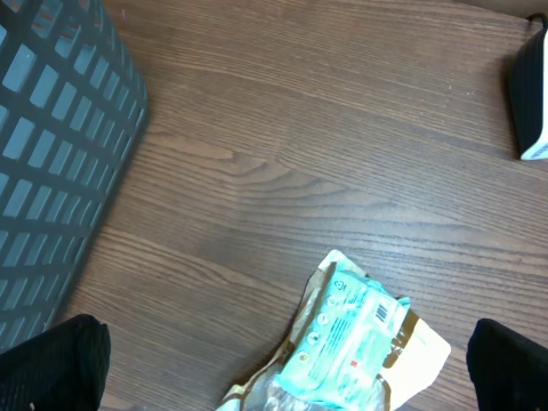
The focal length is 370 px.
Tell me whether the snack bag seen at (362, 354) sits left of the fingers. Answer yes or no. no
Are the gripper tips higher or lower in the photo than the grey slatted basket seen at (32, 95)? lower
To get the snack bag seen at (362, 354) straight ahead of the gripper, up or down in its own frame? down
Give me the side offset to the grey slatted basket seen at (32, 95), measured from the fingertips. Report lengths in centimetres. left: 15
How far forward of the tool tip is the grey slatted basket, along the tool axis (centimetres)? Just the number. 16
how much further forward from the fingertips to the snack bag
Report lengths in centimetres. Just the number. 17
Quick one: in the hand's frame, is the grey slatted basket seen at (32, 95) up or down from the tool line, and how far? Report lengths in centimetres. up: 3
